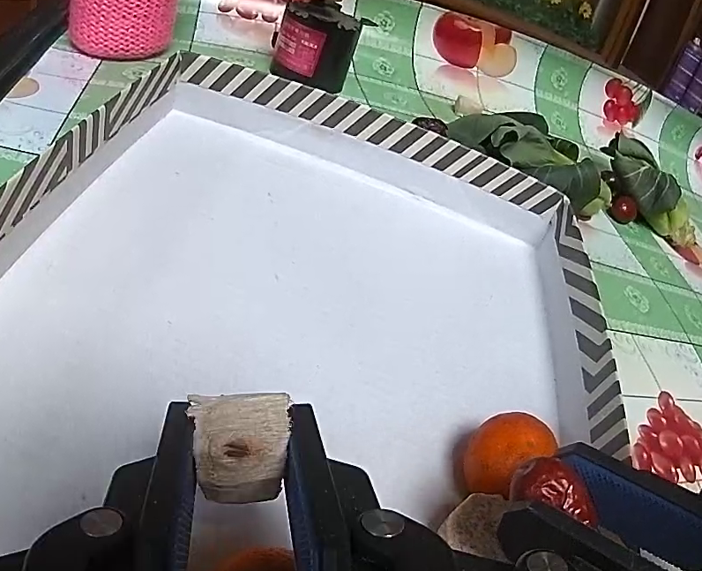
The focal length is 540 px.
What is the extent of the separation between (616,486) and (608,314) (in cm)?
19.3

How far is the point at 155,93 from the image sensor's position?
250mm

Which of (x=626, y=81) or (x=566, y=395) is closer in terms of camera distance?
(x=566, y=395)

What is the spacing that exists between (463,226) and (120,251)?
0.18 m

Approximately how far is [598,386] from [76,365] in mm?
187

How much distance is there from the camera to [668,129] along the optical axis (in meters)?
0.56

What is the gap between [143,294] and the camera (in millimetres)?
183

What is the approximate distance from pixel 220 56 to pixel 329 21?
0.300 ft

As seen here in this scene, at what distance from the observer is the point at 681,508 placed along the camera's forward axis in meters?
0.11

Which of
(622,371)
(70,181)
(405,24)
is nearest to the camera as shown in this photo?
(70,181)

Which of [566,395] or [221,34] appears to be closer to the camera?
[566,395]

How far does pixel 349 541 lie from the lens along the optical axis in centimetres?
7.8

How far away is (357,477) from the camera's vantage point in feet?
0.32

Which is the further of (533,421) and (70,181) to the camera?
(70,181)

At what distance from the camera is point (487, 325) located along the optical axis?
0.786 ft

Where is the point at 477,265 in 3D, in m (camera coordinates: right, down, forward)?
(0.065, -0.010, 0.271)

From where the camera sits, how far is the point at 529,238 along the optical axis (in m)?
0.29

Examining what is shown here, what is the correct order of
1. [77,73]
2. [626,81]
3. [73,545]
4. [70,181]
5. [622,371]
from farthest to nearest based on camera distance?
[626,81], [77,73], [622,371], [70,181], [73,545]

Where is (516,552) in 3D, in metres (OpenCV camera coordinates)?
(0.042, 0.061, 0.113)

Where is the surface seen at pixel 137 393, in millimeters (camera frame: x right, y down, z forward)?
(-64, 33, 154)

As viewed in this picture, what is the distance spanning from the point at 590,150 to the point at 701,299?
197 millimetres

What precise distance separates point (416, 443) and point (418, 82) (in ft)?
1.21

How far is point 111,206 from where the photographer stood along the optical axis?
210 mm
